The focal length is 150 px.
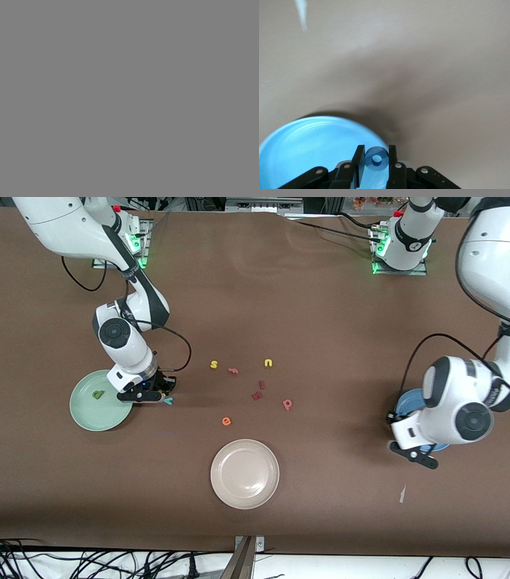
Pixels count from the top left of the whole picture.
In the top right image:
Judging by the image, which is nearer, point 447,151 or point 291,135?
point 291,135

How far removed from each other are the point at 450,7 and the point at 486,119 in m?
0.18

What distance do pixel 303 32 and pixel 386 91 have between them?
0.439 feet

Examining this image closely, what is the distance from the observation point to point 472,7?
20.3 centimetres

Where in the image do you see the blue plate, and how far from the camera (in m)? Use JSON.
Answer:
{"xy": [306, 149], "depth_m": 0.230}

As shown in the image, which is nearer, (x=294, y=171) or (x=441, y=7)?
(x=441, y=7)

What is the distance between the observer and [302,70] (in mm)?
205

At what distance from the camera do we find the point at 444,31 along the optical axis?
0.682ft

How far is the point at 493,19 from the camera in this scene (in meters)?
0.21

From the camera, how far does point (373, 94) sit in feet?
0.73

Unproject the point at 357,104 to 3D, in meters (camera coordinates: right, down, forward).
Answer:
(-0.041, 0.013, 0.223)

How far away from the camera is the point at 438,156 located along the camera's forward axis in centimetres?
25.8

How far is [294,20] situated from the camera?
189mm

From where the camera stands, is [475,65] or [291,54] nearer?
[291,54]

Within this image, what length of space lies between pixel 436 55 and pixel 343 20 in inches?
5.27

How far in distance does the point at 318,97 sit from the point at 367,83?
73mm

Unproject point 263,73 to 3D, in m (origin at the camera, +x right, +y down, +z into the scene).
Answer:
(-0.163, -0.031, 0.201)

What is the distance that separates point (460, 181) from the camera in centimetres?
27.5
